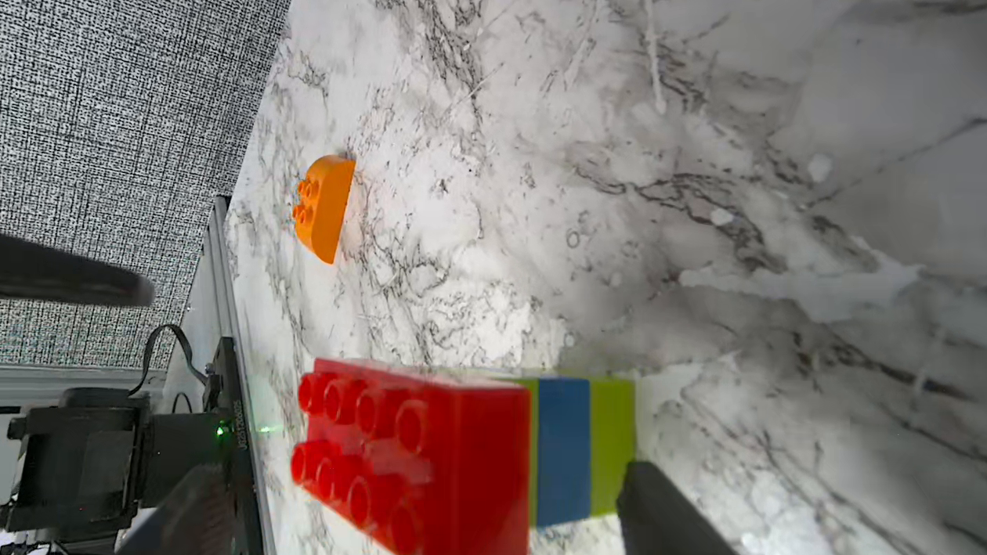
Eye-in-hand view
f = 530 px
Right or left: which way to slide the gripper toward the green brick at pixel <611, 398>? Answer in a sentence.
Measured against the claw, the green brick at pixel <611, 398> lies right.

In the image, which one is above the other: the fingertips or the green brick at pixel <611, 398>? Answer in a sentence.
The green brick at pixel <611, 398> appears above the fingertips in the image.

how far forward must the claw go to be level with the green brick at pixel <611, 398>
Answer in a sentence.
For the fingertips to be even with the green brick at pixel <611, 398>, the arm must advance 4 cm.

